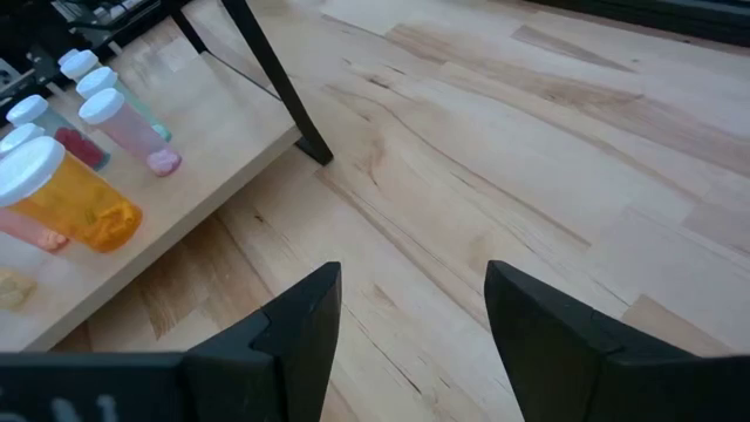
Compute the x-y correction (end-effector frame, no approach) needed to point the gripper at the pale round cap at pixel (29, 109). left by 256mm and up by 30mm
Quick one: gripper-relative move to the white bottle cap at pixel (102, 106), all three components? left by 181mm, up by 35mm and forward by 147mm
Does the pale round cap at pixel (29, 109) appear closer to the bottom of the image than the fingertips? no
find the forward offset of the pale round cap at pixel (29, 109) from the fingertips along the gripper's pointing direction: around 181mm
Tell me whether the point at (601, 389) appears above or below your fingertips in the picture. below
